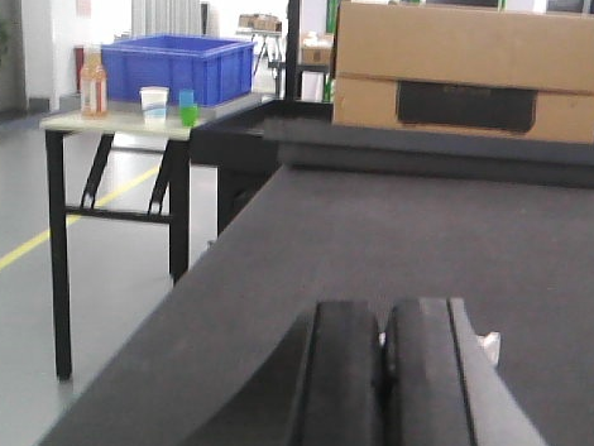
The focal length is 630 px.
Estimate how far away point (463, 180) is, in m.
1.101
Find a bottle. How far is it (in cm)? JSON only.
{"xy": [91, 73], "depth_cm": 167.0}
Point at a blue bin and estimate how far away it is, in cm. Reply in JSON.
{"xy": [212, 67], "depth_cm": 176.5}
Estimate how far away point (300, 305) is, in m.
0.606
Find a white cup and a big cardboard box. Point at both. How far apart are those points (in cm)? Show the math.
White cup: at (153, 96), depth ≈ 165.1 cm
Big cardboard box: at (437, 70), depth ≈ 109.8 cm
Difference across the image ≈ 68.5 cm
Depth difference = 165.1 - 109.8 = 55.3 cm
Straight-line distance = √(difference across the image² + depth difference²) = √(68.5² + 55.3²) = 88.0 cm
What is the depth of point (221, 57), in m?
1.820
